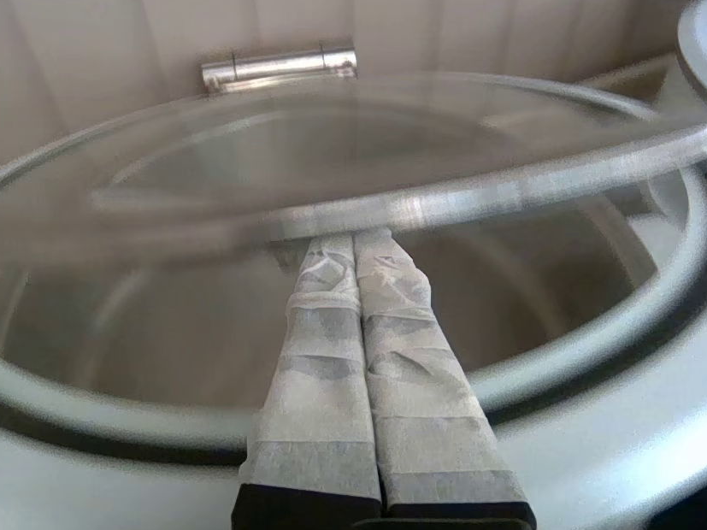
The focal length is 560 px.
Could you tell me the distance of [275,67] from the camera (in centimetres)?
42.2

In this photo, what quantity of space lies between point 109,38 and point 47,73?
0.164 ft

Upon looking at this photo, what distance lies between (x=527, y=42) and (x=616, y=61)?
5.86 inches

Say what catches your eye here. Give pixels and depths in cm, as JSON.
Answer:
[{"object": "hinge-like metal clip", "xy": [279, 62], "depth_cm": 42.2}]

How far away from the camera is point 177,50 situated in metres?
0.40

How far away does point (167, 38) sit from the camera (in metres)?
0.40

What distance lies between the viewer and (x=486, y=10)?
1.659ft

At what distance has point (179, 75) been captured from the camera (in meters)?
0.41

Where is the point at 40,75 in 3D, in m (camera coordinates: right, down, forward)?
(-0.219, -0.133, 0.370)

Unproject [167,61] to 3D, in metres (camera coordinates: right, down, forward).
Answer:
(-0.140, -0.152, 0.405)

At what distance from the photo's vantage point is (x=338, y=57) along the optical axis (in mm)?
446

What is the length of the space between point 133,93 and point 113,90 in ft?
0.05

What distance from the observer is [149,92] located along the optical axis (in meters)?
0.41

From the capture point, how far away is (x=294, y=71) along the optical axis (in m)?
0.43
